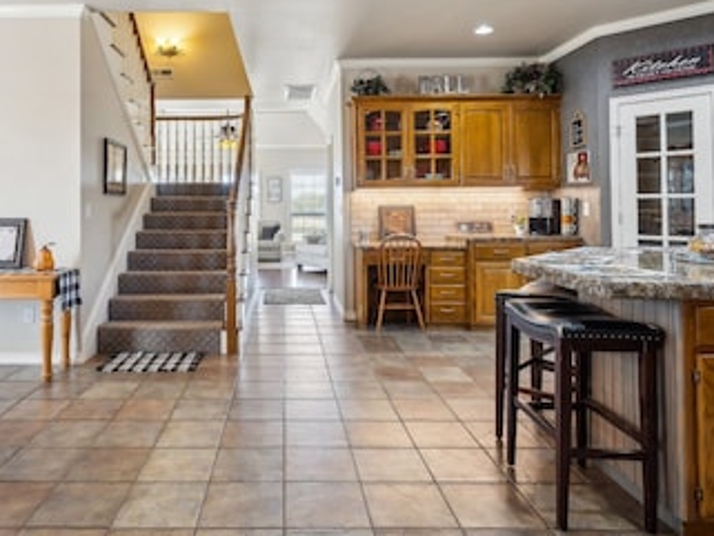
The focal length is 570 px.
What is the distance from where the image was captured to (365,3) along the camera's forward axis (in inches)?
174

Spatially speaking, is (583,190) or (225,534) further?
(583,190)

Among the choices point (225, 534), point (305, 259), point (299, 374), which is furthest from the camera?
point (305, 259)

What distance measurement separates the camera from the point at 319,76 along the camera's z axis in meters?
7.07

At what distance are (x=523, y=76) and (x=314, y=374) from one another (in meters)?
3.92

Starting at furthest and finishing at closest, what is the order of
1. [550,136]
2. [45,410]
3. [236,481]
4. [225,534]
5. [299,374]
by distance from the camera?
[550,136] > [299,374] > [45,410] > [236,481] > [225,534]

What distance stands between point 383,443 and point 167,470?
3.51 feet

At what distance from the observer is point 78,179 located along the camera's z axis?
13.8ft

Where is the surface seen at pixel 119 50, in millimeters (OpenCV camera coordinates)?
(-2320, -2114, 5107)

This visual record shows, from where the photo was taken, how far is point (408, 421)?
3312mm

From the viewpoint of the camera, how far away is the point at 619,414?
2565 mm

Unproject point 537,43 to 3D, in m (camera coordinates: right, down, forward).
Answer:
(1.73, -2.25, 5.80)

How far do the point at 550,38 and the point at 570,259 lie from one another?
349cm

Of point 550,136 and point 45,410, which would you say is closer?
point 45,410

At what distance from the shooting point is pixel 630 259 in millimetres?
2992

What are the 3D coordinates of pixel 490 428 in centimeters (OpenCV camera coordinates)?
(68, 85, 328)

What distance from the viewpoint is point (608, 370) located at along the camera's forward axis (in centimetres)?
268

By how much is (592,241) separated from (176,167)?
211 inches

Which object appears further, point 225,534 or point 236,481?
point 236,481

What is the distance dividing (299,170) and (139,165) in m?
6.54

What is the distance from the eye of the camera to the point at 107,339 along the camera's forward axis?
4.54 metres

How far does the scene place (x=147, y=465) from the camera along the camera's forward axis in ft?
8.49

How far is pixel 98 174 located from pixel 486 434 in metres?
3.63
